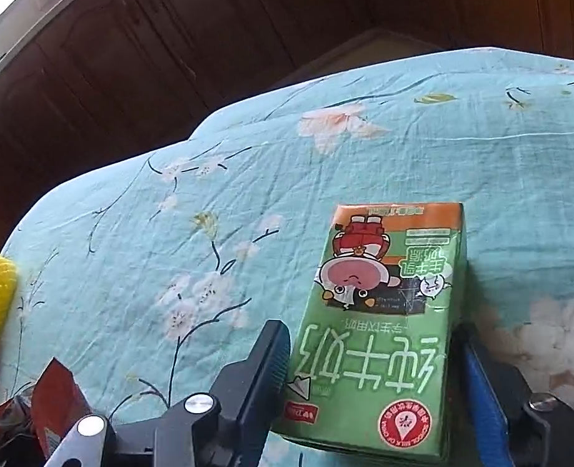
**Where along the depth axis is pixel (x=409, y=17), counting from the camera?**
Around 1.048 m

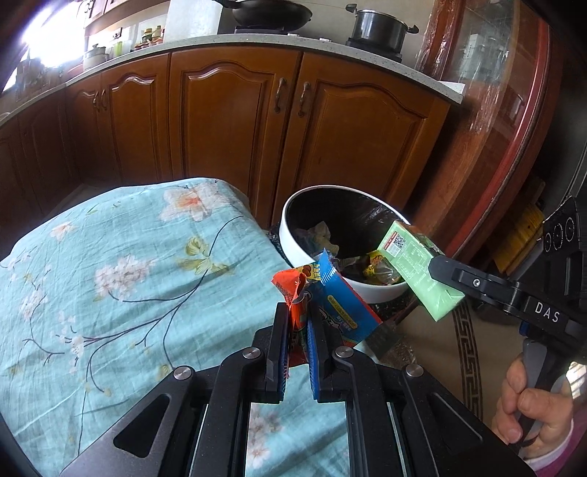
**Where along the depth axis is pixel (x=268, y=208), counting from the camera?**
Around 0.846 m

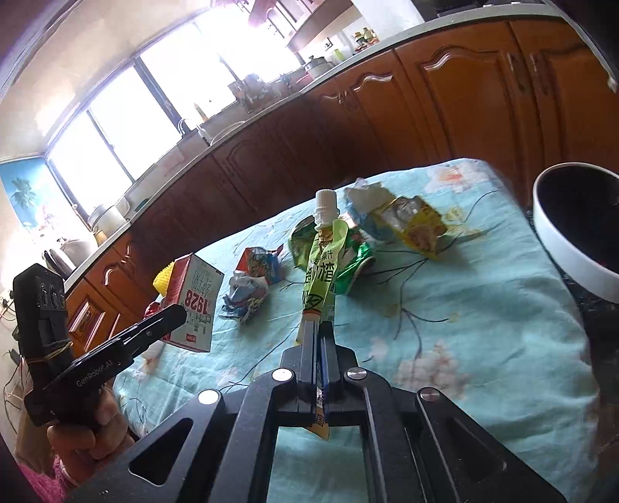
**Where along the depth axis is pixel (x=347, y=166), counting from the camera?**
Around 1.530 m

